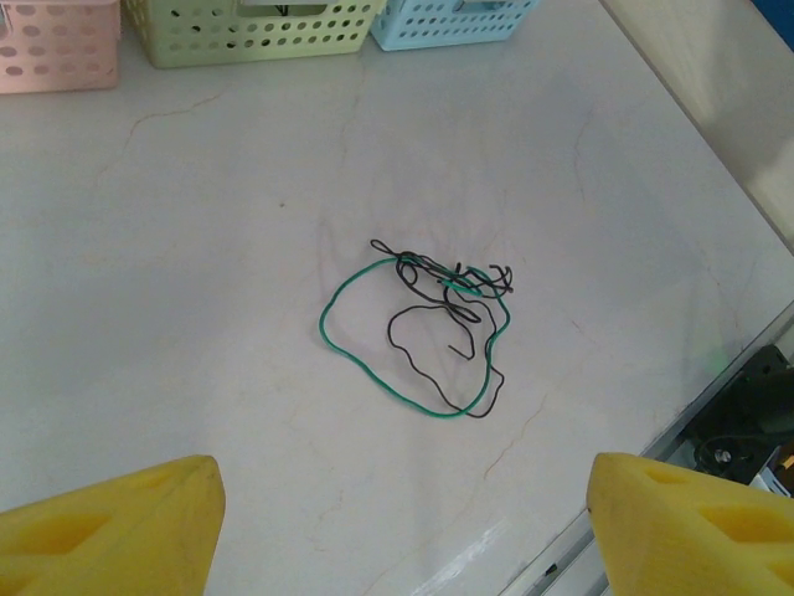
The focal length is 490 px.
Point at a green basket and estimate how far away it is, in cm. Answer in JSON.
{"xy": [180, 31], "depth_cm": 34.8}
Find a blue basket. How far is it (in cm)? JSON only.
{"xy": [410, 24], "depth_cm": 46.3}
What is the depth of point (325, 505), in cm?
29.8
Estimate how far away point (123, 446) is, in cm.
26.9
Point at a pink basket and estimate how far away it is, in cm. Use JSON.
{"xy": [58, 44], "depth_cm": 29.9}
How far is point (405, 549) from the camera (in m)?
0.306
